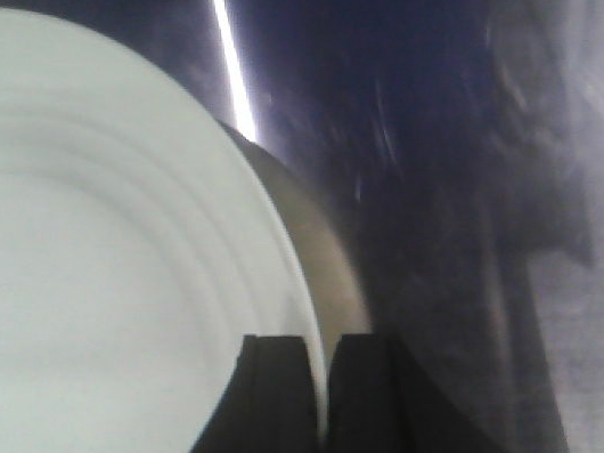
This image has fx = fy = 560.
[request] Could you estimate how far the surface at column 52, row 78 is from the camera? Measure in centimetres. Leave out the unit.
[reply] 14.4
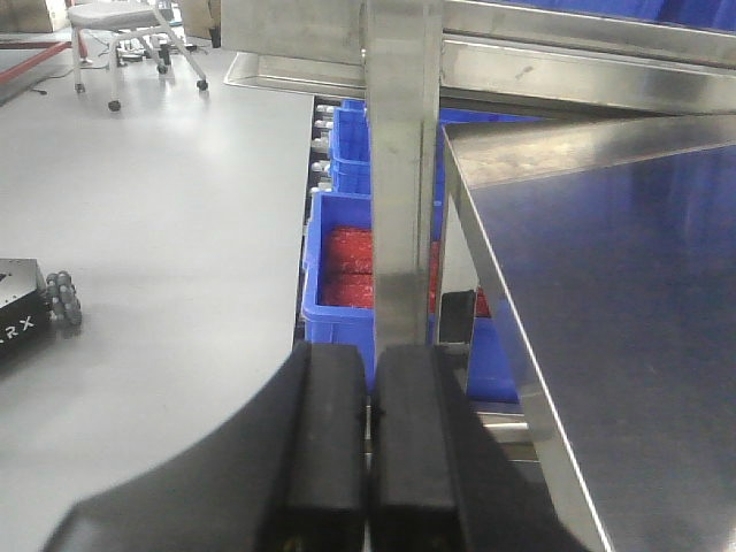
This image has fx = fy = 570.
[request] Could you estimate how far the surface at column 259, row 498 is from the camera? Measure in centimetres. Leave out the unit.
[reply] 6.6
